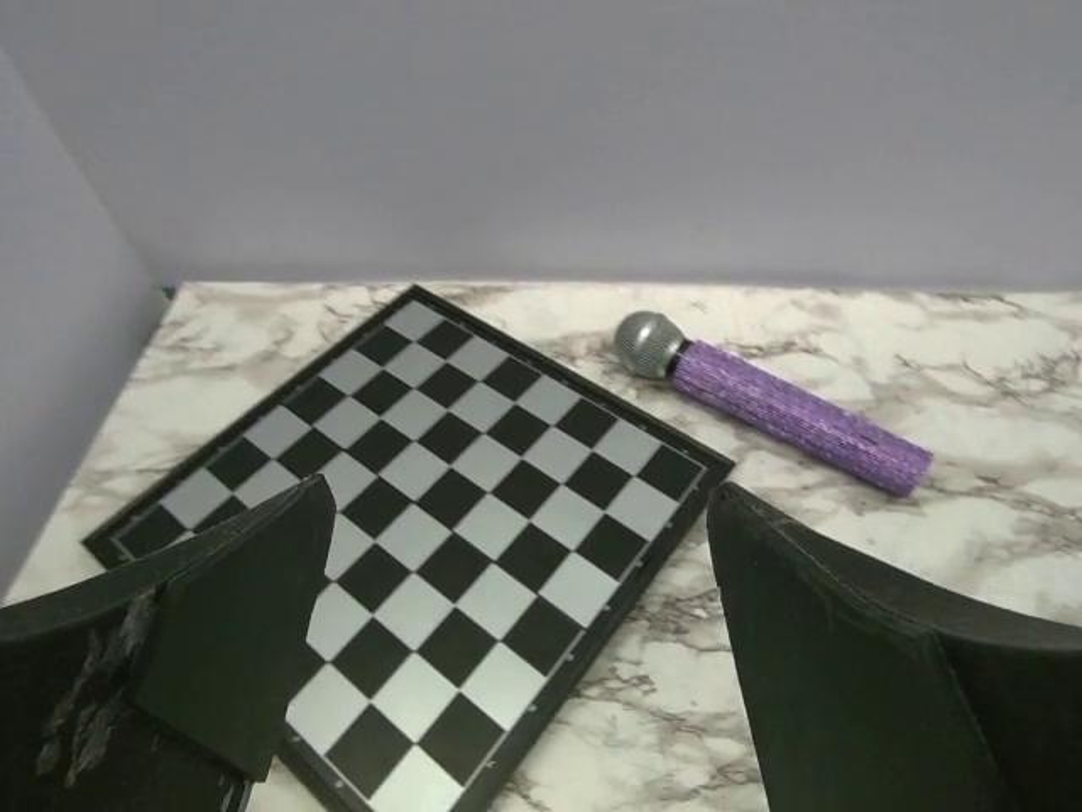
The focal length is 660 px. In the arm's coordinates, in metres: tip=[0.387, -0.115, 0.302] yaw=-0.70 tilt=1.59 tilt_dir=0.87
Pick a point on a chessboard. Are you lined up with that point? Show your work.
Chessboard: at (474, 422)
Where the gripper would land if lowered vertically: (541, 785)
Offset right in the image ≈ -0.049 m
Offset up in the image ≈ 0.235 m
Image right, in the arm's axes = (cos(yaw), sin(yaw)) = (cos(-0.70), sin(-0.70)) = (0.765, -0.644)
Image up, in the arm's axes = (-sin(yaw), cos(yaw)) = (0.644, 0.765)
Move = offset right × image right + offset up × image up = -0.049 × (0.765, -0.644) + 0.235 × (0.644, 0.765) = (0.114, 0.211) m
New position = tip + move = (0.387, -0.115) + (0.114, 0.211) = (0.501, 0.096) m
Distance to move = √(0.114² + 0.211²) = 0.240 m
Lined up (within 0.02 m)? 0.240 ≥ 0.02, so no
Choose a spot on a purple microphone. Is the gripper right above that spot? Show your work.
Purple microphone: at (776, 406)
Where the gripper would land if lowered vertically: (541, 785)
Offset right in the image ≈ 0.170 m
Offset up in the image ≈ 0.231 m
Image right, in the arm's axes = (cos(yaw), sin(yaw)) = (cos(-0.70), sin(-0.70)) = (0.765, -0.644)
Image up, in the arm's axes = (-sin(yaw), cos(yaw)) = (0.644, 0.765)
Move = offset right × image right + offset up × image up = 0.170 × (0.765, -0.644) + 0.231 × (0.644, 0.765) = (0.279, 0.067) m
New position = tip + move = (0.387, -0.115) + (0.279, 0.067) = (0.666, -0.048) m
Distance to move = √(0.279² + 0.067²) = 0.287 m
Lined up (within 0.02 m)? 0.287 ≥ 0.02, so no
